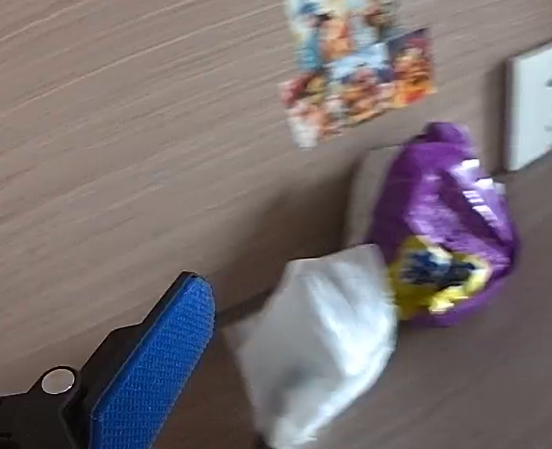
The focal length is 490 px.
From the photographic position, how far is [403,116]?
0.842ft

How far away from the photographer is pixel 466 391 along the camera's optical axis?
0.691ft

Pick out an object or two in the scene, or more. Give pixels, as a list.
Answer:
- crumpled white wrapper (320, 346)

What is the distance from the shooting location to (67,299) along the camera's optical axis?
241 millimetres

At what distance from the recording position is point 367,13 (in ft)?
0.699

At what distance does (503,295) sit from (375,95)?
12.8cm

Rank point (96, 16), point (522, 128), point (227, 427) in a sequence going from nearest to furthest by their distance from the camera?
point (96, 16), point (227, 427), point (522, 128)

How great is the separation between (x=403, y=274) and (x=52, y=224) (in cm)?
16.5

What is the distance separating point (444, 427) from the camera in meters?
0.201

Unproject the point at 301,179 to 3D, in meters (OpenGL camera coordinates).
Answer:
(0.013, 0.023, -0.255)

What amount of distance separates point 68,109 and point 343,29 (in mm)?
130

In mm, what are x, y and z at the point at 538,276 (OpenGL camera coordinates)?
(142, -33, -242)

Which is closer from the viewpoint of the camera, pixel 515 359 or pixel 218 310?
pixel 515 359

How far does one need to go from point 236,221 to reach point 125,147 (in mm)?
72

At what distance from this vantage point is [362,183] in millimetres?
237

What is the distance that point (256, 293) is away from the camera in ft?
0.947

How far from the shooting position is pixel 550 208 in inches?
10.81

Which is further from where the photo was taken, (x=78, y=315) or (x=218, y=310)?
(x=218, y=310)
